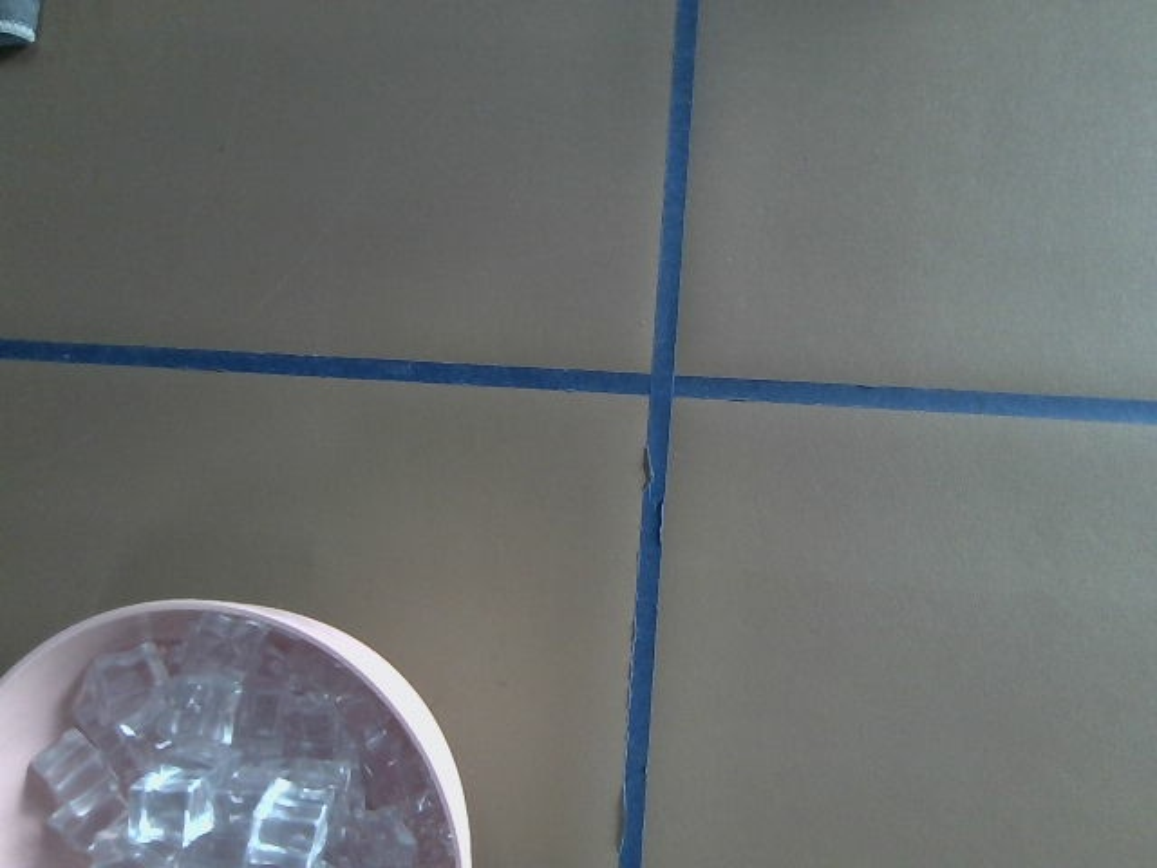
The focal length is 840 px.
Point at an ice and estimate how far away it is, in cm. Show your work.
Position in the image: (170, 800)
Edge pixels: (128, 806), (211, 809)
Apparent size = sqrt((211 - 128)**2 + (809 - 806)**2) = 83 px
Physical size ~ 3.2 cm
Distance from the camera = focal length * physical size / apparent size = 840 * 3.2 / 83 = 32.4 cm
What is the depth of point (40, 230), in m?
0.415
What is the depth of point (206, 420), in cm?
40.2
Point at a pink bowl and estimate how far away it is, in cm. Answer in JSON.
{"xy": [38, 686], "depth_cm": 31.8}
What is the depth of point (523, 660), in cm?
38.2
